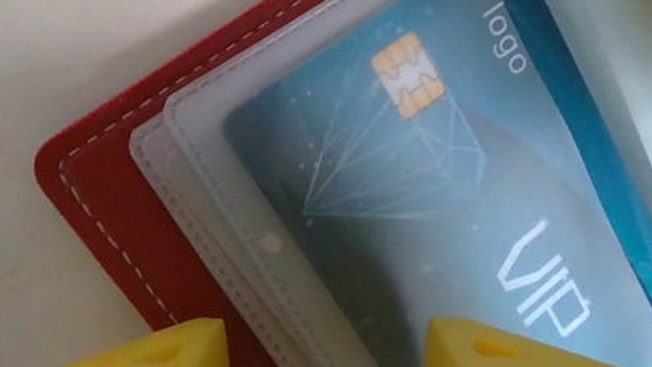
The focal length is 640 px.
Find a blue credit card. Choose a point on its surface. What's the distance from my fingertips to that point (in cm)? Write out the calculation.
Where the fingertips would meet: pixel (326, 348), depth ≈ 9.4 cm
Blue credit card: pixel (435, 158), depth ≈ 9.5 cm
Forward = object depth − fingertip depth = 9.5 − 9.4 = 0.1 cm
Right of the fingertips ≈ 1.6 cm
Down from the fingertips ≈ -2.8 cm
Straight-line distance = √(forward² + right² + down²) = √(0.1² + 1.6² + (-2.8)²) = 3.2 cm
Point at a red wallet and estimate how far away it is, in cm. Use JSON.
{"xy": [87, 174], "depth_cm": 9.2}
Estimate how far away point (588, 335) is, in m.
0.106
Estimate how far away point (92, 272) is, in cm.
9.5
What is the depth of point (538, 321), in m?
0.104
